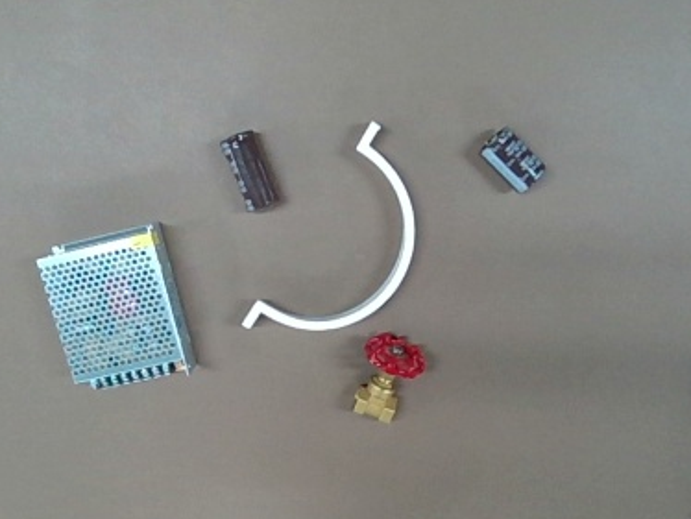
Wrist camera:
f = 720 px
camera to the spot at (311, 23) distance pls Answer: approx. 58.9 centimetres
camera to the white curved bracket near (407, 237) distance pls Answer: approx. 59.7 centimetres
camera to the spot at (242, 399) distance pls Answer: approx. 63.0 centimetres
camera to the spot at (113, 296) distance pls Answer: approx. 57.9 centimetres
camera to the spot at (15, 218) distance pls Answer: approx. 60.4 centimetres
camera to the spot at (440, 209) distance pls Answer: approx. 61.0 centimetres
